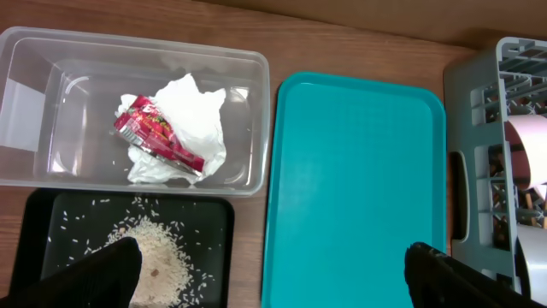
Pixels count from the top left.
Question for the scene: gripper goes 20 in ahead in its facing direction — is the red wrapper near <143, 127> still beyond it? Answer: no
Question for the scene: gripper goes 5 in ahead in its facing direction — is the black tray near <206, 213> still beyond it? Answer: yes
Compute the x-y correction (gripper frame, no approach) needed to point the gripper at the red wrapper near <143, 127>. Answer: You'd move 7.1 in left and 2.4 in down.
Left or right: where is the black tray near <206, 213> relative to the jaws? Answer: Pretty sure it's left.
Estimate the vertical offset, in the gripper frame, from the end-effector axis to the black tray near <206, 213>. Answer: Move the gripper 7.6 in down.
